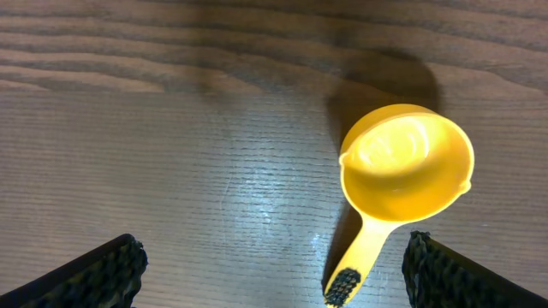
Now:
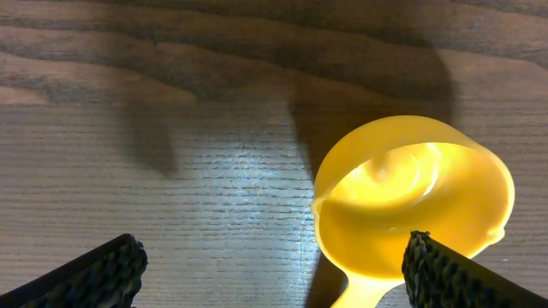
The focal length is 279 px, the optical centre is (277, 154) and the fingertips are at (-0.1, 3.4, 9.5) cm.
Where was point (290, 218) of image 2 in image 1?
[320, 182]
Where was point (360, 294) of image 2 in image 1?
[372, 232]
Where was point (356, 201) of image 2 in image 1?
[370, 168]
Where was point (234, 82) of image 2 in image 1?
[288, 81]
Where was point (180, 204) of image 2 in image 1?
[242, 167]
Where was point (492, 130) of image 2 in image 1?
[469, 120]
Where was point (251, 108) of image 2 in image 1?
[298, 99]
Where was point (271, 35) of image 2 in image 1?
[314, 51]
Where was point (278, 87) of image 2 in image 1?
[317, 85]
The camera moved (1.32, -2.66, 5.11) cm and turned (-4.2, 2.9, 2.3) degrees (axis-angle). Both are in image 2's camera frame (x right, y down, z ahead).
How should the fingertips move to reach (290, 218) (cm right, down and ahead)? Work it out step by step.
In image 1: (320, 182)
Lens distortion: small
With the camera's turn undone = (320, 182) rotated by (4.2, -2.9, -2.3) degrees = (306, 160)
Shift in y = 160 - 218 = -58 px
Pixels from centre = 160 - 154 = 6 px
Depth = (focal length * move down - pixels from centre * move ahead) / shift = (279 * (-2.66) - 6 * 5.11) / (-58) = (-742.14 - 30.66) / (-58) = -772.8 / (-58) = 13.3 cm
Right of the camera = (x - centre x) * depth / focal length = (290 - 277) * 13.3 / 279 = 0.6 cm
Down from the camera = (y - centre y) * depth / focal length = (218 - 154) * 13.3 / 279 = 3.1 cm
Offset = (right, down, depth) - fingertips = (0.6, 3.1, 13.3) - (-0.1, 3.4, 9.5) = (0.7, -0.3, 3.8) cm
Between the fingers? no
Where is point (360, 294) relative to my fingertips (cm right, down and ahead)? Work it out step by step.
In image 1: (372, 232)
Lens distortion: small
With the camera's turn undone = (372, 232) rotated by (4.2, -2.9, -2.3) degrees = (358, 206)
Shift in y = 206 - 294 = -88 px
Pixels from centre = 206 - 154 = 52 px
Depth = (focal length * move down - pixels from centre * move ahead) / shift = (279 * (-2.66) - 52 * 5.11) / (-88) = (-742.14 - 265.72) / (-88) = -1007.86 / (-88) = 11.5 cm
Right of the camera = (x - centre x) * depth / focal length = (360 - 277) * 11.5 / 279 = 3.4 cm
Down from the camera = (y - centre y) * depth / focal length = (294 - 154) * 11.5 / 279 = 5.8 cm
Offset = (right, down, depth) - fingertips = (3.4, 5.8, 11.5) - (-0.1, 3.4, 9.5) = (3.5, 2.4, 2.0) cm
Between the fingers? no
